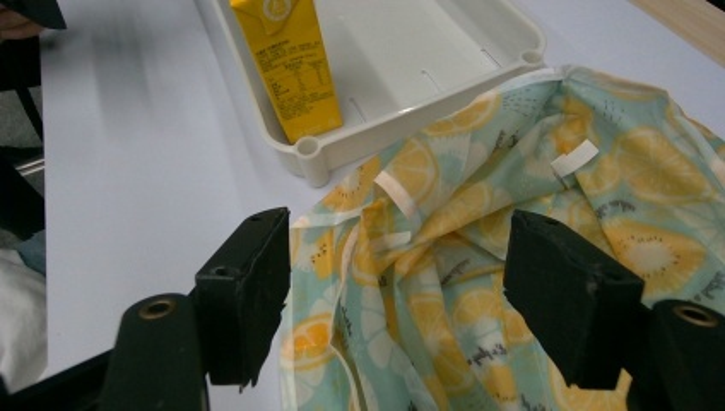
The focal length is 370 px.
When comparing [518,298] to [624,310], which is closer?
[624,310]

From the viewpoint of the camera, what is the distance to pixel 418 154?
7.07 inches

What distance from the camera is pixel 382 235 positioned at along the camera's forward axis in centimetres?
18.2

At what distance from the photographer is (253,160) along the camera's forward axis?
274 mm

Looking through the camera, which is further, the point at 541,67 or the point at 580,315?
the point at 541,67

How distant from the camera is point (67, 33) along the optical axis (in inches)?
14.61

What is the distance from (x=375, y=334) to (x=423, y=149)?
89 millimetres

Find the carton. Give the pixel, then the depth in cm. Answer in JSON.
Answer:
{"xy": [286, 69], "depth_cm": 22.3}

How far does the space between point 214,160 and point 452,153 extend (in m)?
0.182

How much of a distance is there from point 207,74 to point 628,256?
1.106 feet

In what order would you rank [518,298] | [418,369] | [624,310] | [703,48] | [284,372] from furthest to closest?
1. [703,48]
2. [284,372]
3. [418,369]
4. [518,298]
5. [624,310]

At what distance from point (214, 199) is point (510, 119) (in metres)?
0.196

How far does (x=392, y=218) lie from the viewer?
0.604ft

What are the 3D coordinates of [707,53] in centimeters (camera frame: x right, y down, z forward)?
(26.8, -11.8, 28.8)

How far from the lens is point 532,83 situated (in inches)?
7.48

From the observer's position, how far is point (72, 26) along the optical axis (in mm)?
375

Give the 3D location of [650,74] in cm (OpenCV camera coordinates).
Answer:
(22.2, -10.1, 28.4)

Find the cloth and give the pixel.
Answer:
(479, 223)

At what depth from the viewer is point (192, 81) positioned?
1.062 feet
